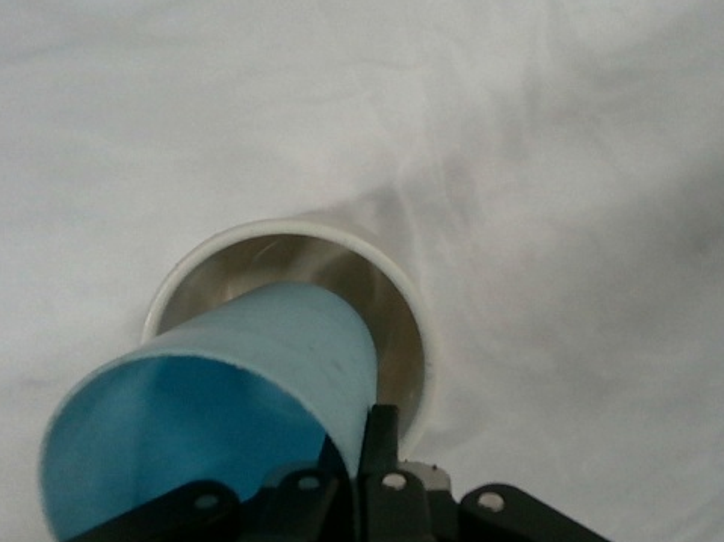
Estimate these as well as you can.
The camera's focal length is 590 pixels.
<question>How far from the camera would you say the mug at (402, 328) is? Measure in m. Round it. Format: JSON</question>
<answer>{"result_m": 0.26}</answer>
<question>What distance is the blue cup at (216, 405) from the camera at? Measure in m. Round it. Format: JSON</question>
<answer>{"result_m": 0.21}</answer>
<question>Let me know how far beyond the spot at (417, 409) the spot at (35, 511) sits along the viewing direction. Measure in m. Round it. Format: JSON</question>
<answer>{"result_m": 0.05}</answer>
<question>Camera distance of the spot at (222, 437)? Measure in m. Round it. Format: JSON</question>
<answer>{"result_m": 0.20}</answer>
